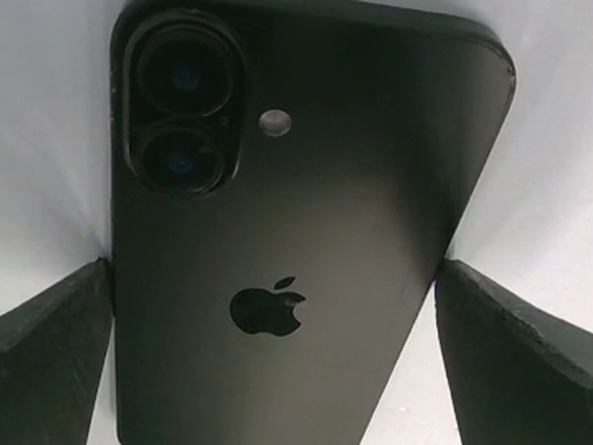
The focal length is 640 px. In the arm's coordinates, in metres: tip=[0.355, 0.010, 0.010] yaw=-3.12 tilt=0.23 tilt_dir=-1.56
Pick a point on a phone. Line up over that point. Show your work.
Phone: pixel (301, 138)
Going straight down, the gripper lands at: (272, 277)
Error right in the image ≈ 0.006 m
Error up in the image ≈ 0.043 m
Image right, in the arm's axes = (cos(yaw), sin(yaw)) = (cos(-3.12), sin(-3.12)) = (-1.000, -0.022)
Image up, in the arm's axes = (-sin(yaw), cos(yaw)) = (0.022, -1.000)
Move = error right * image right + error up * image up = 0.006 * (-1.000, -0.022) + 0.043 * (0.022, -1.000) = (-0.005, -0.043) m
New position = tip + move = (0.355, 0.010) + (-0.005, -0.043) = (0.350, -0.033) m
Length of the move = sqrt((-0.005)^2 + (-0.043)^2) = 0.043 m
Lined up before the move (within 0.02 m)? 0.043 >= 0.02, so no
